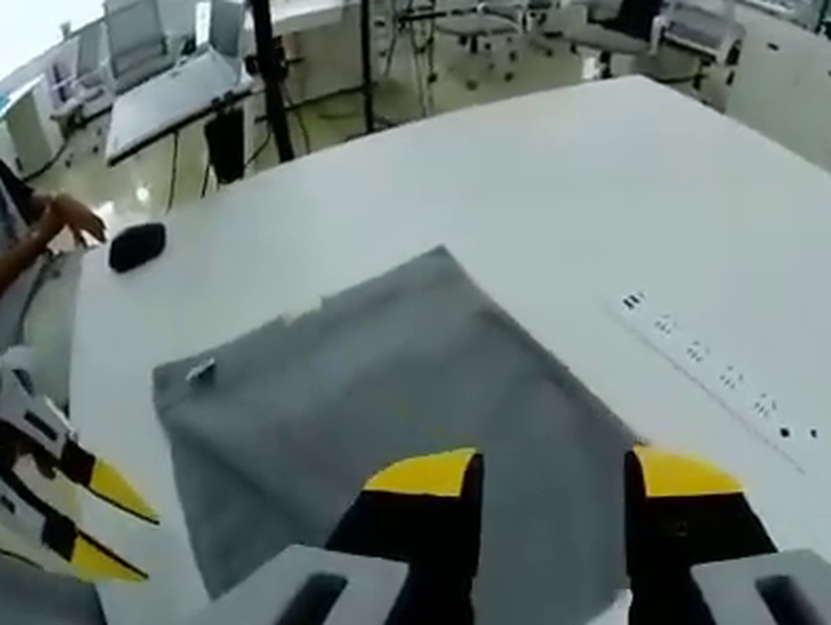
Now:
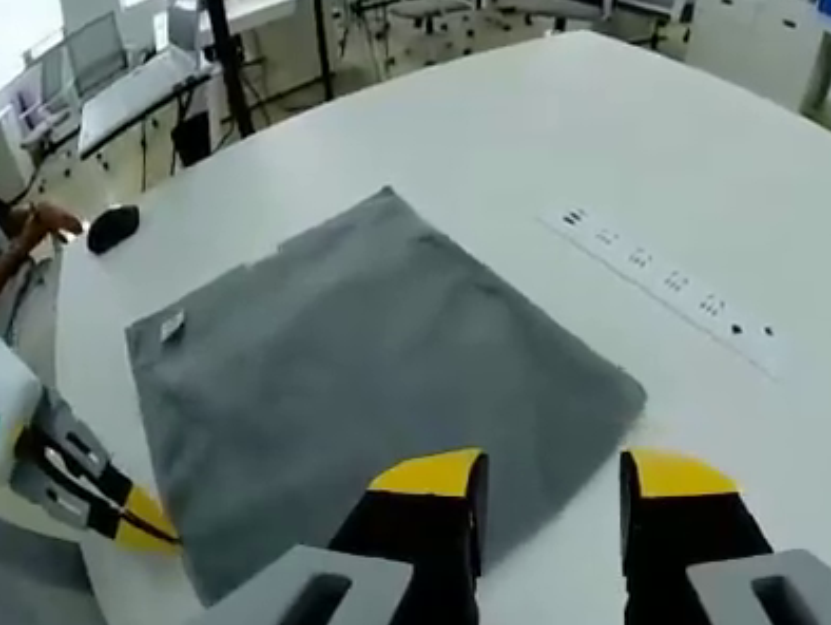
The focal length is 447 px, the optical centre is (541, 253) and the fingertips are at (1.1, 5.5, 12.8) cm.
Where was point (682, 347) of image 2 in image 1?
[735, 449]
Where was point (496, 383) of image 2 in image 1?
[555, 480]
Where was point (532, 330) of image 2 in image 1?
[593, 425]
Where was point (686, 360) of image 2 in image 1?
[737, 462]
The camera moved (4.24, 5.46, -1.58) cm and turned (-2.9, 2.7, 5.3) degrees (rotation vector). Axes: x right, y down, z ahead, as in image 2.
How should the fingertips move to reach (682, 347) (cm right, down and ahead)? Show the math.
In image 1: (735, 449)
Lens distortion: too large to triangulate
Estimated depth ~ 35.8 cm
Right of the camera ~ 11.9 cm
Down from the camera ~ 7.9 cm
Offset = (right, down, depth) - fingertips = (11.9, 7.9, 35.8) - (1.1, 5.5, 12.8) = (10.8, 2.4, 23.0) cm
Between the fingers? no
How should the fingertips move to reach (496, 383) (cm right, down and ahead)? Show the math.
In image 1: (555, 480)
Lens distortion: too large to triangulate
Estimated depth ~ 32.8 cm
Right of the camera ~ -3.4 cm
Down from the camera ~ 9.8 cm
Offset = (right, down, depth) - fingertips = (-3.4, 9.8, 32.8) - (1.1, 5.5, 12.8) = (-4.5, 4.3, 20.0) cm
Between the fingers? no
